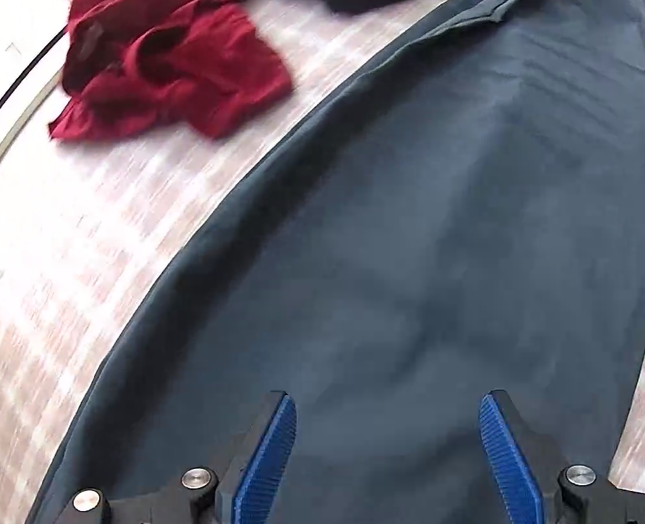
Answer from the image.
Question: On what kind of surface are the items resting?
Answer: The items are resting on a pale pink and white plaid surface.

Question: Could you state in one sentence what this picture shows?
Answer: The picture shows a gripper with blue-padded fingers positioned over dark grey fabric on a plaid surface, with a crumpled red cloth nearby.

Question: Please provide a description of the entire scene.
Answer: A large piece of dark grey fabric is spread across a pale pink and white plaid surface, with a crumpled red cloth lying near the upper left. Two black gripper fingers with blue ridged pads extend into view at the bottom. A small part of another dark item is visible at the top edge.

Question: Depth check: which is nearer the camera, the surface at (299,139) or the surface at (170,162)?
Answer: surface at (299,139)

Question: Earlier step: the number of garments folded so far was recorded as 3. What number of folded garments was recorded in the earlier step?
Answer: 3 garments

Question: For this image, determine the depth of the pink plaid bed cover at pixel (91,242). Give it in inches. No need to be exact. Number only.
Answer: 9

Question: Check which of the surface at (583,307) and the surface at (141,278) is farther from the camera.
Answer: surface at (141,278)

